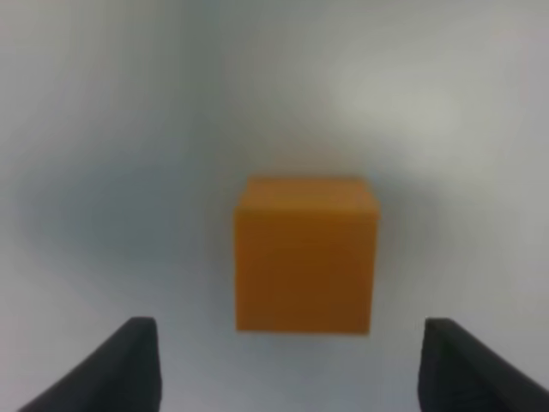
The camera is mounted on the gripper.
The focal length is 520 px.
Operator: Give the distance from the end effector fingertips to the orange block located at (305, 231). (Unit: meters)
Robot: About 0.029 meters
